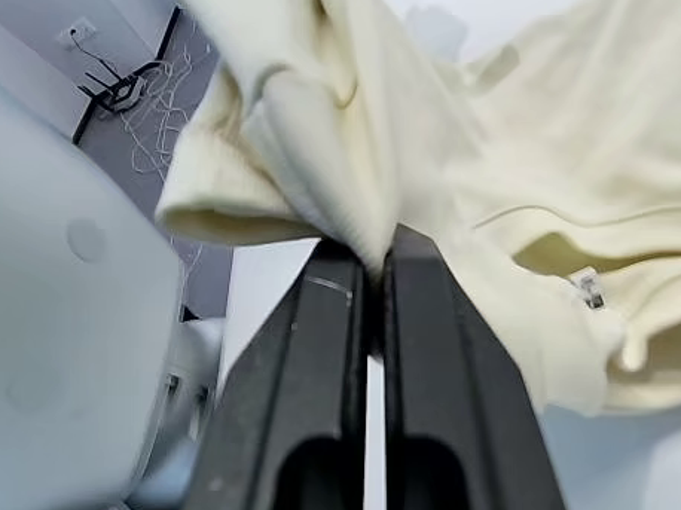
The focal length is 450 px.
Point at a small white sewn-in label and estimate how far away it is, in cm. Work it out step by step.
Location: (583, 278)
Opposite edges: (580, 270), (598, 307)
Apparent size = √((598 − 580)² + (307 − 270)²) = 41 px
Actual size ≈ 1.5 cm
Distance = focal length × actual size ÷ apparent size = 450 × 1.5 ÷ 41 = 16.5 cm
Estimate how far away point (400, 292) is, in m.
0.068
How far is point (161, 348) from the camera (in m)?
0.231
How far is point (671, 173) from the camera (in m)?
0.181
